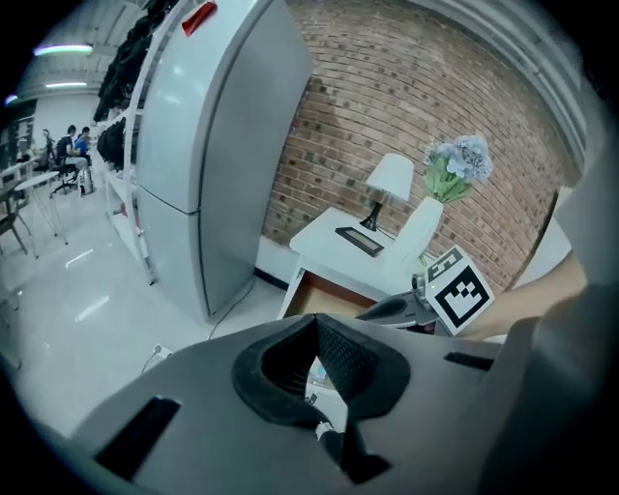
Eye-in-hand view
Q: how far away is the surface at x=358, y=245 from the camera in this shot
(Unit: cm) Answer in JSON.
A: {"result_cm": 43.2}
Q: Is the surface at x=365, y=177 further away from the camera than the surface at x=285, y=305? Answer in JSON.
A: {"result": true}
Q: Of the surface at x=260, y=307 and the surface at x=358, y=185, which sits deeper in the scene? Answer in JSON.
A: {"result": "surface at x=260, y=307"}
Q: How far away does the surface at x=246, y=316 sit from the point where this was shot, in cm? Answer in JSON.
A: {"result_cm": 83.2}
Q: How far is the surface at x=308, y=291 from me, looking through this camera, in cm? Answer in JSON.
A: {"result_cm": 51.1}
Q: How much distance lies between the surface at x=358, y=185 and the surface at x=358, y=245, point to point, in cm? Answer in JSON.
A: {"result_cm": 48.6}
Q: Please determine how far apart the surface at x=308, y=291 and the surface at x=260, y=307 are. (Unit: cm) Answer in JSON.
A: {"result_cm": 59.2}
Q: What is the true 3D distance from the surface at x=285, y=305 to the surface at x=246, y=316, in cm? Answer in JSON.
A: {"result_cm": 64.3}
